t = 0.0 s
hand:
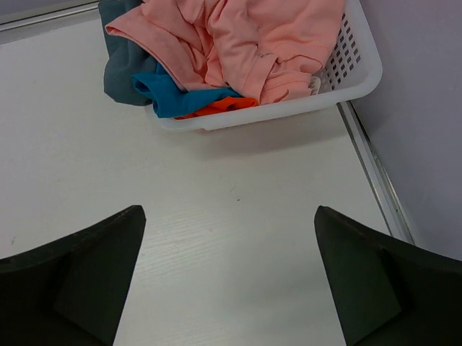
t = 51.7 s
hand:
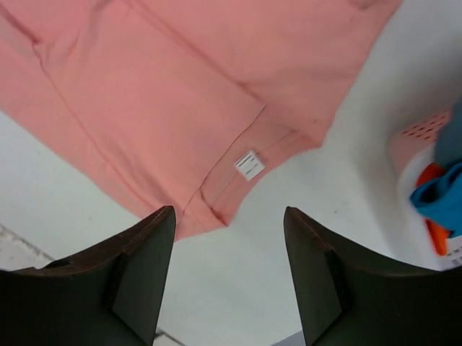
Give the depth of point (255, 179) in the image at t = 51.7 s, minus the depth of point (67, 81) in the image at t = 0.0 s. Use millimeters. -108 millimeters.
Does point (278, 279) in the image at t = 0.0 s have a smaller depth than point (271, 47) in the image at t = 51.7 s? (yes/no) No.
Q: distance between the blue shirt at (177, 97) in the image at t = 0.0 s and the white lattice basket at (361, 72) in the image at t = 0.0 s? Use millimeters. About 215 millimeters.
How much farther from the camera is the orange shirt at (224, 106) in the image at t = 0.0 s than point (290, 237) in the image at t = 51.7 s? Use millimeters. 182 millimeters.
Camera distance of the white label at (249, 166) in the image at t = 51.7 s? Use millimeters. About 311 millimeters.
